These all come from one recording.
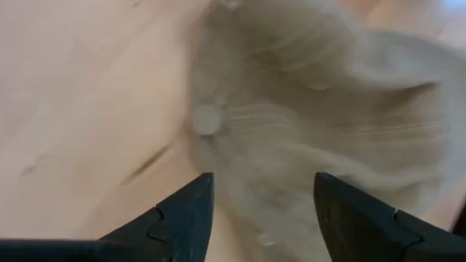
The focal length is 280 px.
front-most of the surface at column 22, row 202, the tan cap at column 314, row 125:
the surface at column 22, row 202
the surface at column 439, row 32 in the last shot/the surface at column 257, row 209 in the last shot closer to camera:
the surface at column 257, row 209 in the last shot
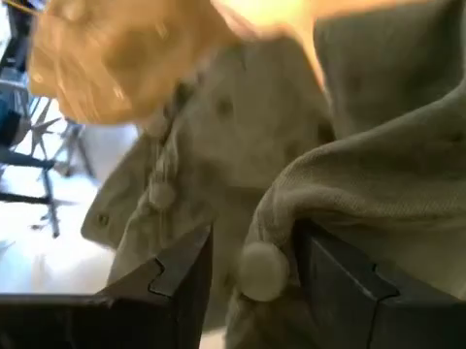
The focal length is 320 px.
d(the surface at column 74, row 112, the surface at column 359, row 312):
30.0 cm
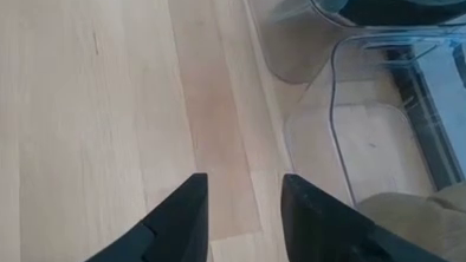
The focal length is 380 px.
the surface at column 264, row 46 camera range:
40.1 cm
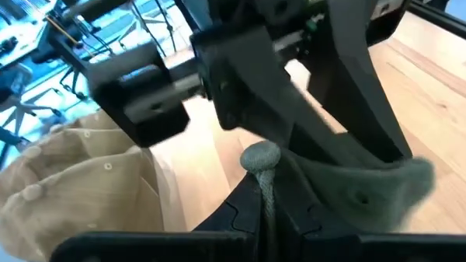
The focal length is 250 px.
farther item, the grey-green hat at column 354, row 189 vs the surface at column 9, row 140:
the surface at column 9, row 140
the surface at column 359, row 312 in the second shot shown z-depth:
6.4 cm
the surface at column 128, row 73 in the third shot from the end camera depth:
25.8 cm
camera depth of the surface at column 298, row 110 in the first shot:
17.1 cm
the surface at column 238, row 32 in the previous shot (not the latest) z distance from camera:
39.7 cm
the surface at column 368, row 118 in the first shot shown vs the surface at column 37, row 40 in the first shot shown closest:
the surface at column 37, row 40 in the first shot shown
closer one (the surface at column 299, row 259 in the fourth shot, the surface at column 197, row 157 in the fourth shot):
the surface at column 299, row 259 in the fourth shot
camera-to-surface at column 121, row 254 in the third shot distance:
6.2 cm
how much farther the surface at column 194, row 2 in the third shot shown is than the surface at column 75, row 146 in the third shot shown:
9.2 cm
